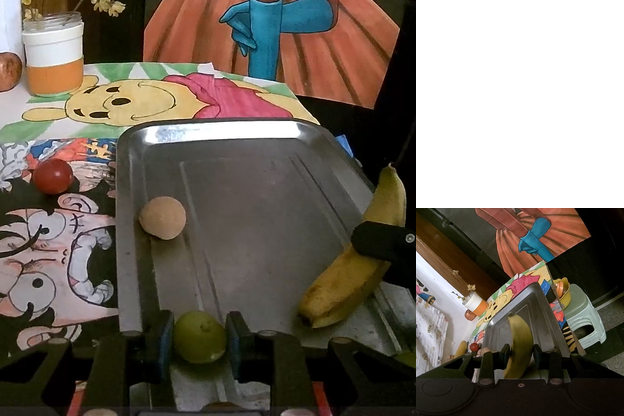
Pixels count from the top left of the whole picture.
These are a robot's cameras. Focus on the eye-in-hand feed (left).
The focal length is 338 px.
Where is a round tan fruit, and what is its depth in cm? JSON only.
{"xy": [162, 217], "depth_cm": 20.5}
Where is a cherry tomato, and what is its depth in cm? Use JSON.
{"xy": [52, 176], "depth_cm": 23.3}
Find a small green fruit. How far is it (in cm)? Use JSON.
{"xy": [200, 338], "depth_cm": 14.4}
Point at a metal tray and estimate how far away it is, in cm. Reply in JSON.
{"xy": [241, 135], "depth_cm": 31.6}
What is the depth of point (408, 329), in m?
0.176
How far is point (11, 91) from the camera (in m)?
0.408
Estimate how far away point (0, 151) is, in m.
0.279
